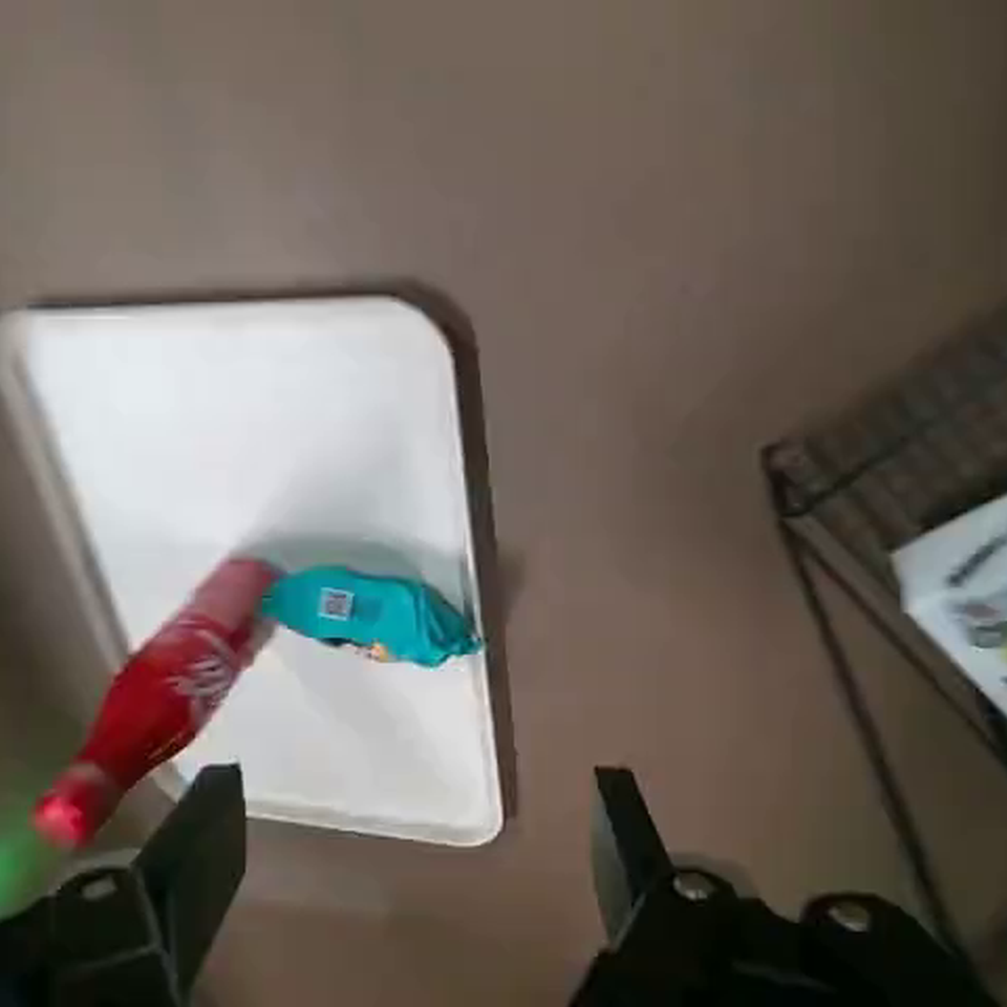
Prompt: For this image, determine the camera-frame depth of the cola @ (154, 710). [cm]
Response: 38.7

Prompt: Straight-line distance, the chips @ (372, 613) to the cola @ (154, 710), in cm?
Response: 12.2

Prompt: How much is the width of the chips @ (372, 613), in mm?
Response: 39

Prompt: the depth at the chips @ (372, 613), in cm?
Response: 45.0

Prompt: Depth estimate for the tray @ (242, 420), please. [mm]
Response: 447

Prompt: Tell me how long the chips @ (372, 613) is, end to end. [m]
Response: 0.122

